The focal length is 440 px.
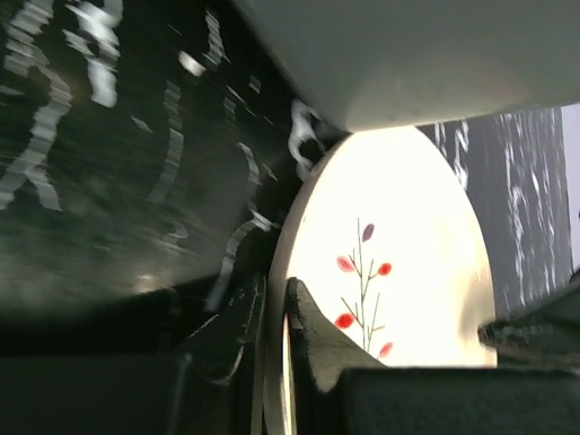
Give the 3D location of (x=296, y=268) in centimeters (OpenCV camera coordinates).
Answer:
(0.2, 1.8, 15.7)

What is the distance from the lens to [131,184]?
0.400 ft

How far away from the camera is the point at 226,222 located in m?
0.147

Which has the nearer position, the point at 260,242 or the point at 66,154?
the point at 66,154

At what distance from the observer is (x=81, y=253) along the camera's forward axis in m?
0.109

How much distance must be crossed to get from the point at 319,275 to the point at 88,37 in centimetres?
10.8

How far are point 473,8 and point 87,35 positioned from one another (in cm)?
9.6

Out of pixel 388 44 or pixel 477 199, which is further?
pixel 477 199

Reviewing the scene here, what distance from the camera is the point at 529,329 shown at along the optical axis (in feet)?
0.816

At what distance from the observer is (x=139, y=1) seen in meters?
0.130

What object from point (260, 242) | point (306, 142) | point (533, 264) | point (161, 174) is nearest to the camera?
point (161, 174)

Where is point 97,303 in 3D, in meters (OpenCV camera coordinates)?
(-0.050, 0.022, 0.111)

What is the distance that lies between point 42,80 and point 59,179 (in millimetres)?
24

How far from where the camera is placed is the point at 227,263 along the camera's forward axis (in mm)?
145

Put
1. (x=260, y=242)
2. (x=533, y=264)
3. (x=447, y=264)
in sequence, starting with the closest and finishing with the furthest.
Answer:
(x=260, y=242) → (x=447, y=264) → (x=533, y=264)

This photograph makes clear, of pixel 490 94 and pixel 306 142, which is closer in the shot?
pixel 490 94

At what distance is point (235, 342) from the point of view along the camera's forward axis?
9.1cm

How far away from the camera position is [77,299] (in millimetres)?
108

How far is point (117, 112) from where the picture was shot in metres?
0.121

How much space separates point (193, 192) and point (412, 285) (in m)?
0.136

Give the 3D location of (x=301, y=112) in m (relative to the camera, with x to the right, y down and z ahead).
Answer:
(0.005, -0.043, 0.183)

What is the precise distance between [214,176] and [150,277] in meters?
0.040

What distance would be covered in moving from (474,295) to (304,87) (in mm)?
193
